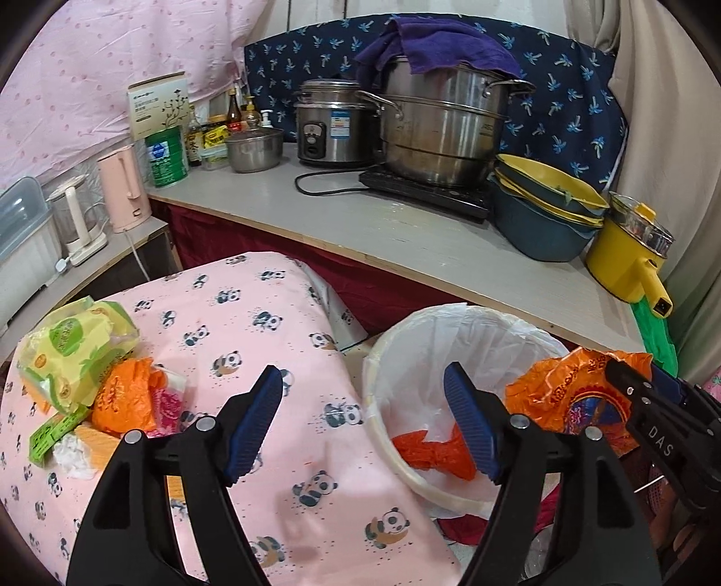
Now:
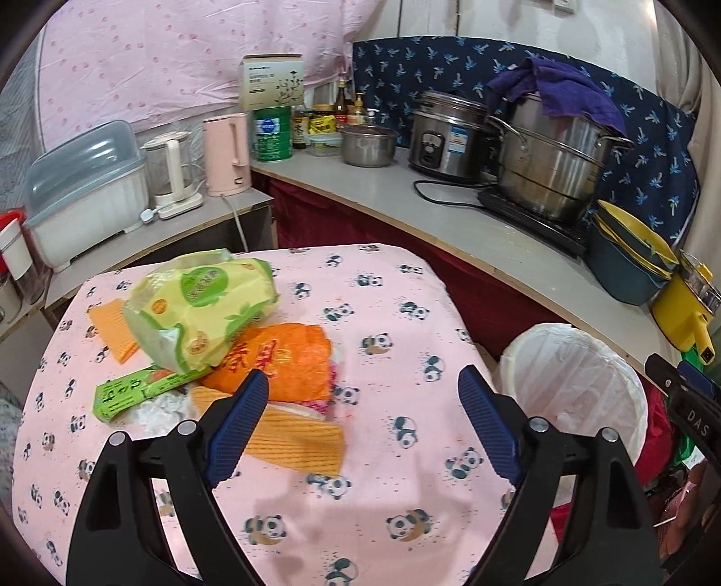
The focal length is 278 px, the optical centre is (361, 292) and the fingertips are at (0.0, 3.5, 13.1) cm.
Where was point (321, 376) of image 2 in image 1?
[145, 407]
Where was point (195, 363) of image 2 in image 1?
[67, 405]
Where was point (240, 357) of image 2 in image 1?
[102, 395]
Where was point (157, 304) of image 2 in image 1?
[39, 359]
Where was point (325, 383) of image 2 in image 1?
[149, 414]
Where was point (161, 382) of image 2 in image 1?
[60, 425]
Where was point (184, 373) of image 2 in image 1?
[68, 415]
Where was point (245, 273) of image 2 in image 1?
[94, 318]
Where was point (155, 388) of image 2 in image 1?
[58, 431]
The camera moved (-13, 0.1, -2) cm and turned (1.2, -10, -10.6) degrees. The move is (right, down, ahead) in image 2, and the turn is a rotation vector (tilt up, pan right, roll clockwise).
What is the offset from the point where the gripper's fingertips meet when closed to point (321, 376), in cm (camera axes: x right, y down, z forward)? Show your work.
In image 1: (145, 407)
Lens distortion: too large to triangulate
Depth by eye ~ 20.6 cm
Right of the camera ~ -3.1 cm
Down from the camera ~ 6.5 cm
From the fingertips = (right, down, depth) - fingertips = (-3.1, 6.5, 20.6) - (0.0, 3.5, 13.1) = (-3.1, 3.0, 7.5) cm
Between the fingers? no
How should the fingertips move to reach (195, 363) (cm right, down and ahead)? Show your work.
In image 1: (67, 405)
Lens distortion: too large to triangulate
Depth by eye ~ 19.2 cm
Right of the camera ~ -13.5 cm
Down from the camera ~ 5.8 cm
From the fingertips = (right, down, depth) - fingertips = (-13.5, 5.8, 19.2) - (0.0, 3.5, 13.1) = (-13.5, 2.3, 6.1) cm
Between the fingers? no
